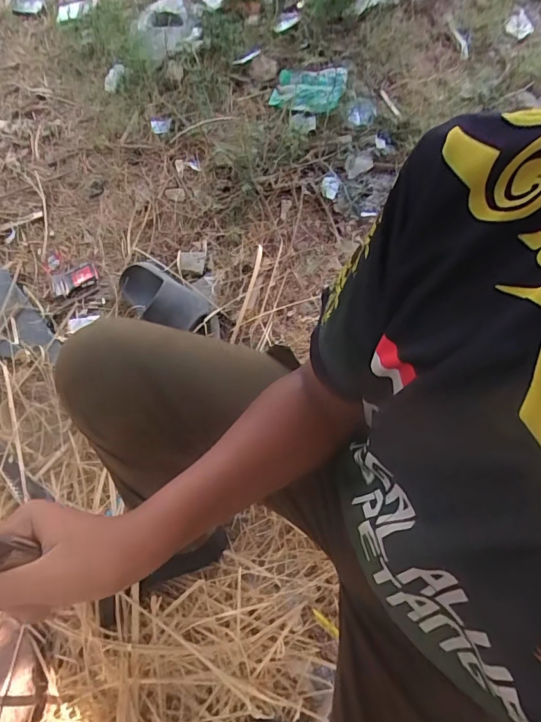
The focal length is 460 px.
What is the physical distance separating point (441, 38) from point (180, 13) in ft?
2.094

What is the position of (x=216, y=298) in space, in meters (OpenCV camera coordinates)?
(-0.110, -0.127, 0.940)

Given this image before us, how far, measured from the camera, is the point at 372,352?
0.306 m

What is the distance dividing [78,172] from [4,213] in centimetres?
19.4

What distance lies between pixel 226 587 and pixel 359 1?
53.11 inches

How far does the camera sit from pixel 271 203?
3.284ft

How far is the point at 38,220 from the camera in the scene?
3.483ft

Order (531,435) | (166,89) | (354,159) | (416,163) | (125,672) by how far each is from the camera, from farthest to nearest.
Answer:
(166,89), (354,159), (125,672), (416,163), (531,435)

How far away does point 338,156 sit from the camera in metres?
1.005

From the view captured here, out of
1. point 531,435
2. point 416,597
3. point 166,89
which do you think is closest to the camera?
point 531,435

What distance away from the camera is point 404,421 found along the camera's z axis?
28.0 cm

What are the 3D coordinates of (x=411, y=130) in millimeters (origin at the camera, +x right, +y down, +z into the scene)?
(302, -494, 1000)

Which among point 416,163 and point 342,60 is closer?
point 416,163

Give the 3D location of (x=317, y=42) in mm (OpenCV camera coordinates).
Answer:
(111, -756, 1111)

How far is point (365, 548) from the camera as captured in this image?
38.2cm

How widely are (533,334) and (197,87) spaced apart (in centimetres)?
112.6

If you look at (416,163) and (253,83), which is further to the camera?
(253,83)

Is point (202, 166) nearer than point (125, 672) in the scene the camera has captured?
No

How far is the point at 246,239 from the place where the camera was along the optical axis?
977 mm

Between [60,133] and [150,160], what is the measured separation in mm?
263

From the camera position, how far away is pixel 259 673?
70.9 cm

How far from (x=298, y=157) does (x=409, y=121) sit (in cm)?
25.5

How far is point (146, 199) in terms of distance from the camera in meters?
1.044
